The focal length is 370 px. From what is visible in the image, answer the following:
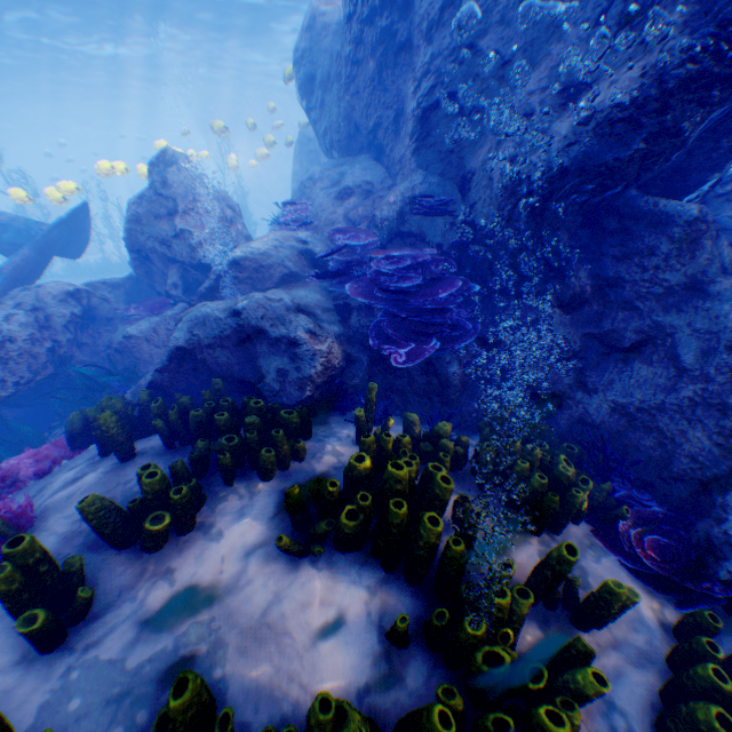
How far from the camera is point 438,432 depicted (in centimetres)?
384

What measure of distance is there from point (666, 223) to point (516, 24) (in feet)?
11.1

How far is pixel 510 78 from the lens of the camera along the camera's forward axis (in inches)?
204

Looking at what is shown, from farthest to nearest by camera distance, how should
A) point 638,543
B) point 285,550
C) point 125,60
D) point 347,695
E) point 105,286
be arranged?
point 125,60
point 105,286
point 638,543
point 285,550
point 347,695

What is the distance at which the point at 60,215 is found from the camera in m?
31.1

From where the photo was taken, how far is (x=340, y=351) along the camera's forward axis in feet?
17.4

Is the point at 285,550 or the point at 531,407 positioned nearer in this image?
the point at 285,550

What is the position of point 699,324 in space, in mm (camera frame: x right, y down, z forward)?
(3797, -475, 4168)

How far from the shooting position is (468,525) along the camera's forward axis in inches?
102

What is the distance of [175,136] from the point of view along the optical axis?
5797 centimetres

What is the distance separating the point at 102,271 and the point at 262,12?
58.7 feet

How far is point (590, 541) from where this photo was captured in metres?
3.40

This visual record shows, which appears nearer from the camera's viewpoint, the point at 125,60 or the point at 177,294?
the point at 177,294

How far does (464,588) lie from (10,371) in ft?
27.0

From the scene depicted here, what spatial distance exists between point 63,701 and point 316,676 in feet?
4.77

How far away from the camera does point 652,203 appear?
4289mm

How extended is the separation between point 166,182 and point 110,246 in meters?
39.1

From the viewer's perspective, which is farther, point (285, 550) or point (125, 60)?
point (125, 60)

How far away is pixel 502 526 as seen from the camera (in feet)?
10.9

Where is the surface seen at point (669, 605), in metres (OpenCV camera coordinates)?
(2.46, 1.94, 2.96)

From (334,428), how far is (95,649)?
9.37 ft

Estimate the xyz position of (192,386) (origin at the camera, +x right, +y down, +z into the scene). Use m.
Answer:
(-2.48, 0.29, 5.25)

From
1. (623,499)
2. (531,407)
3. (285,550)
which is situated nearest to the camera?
(285,550)
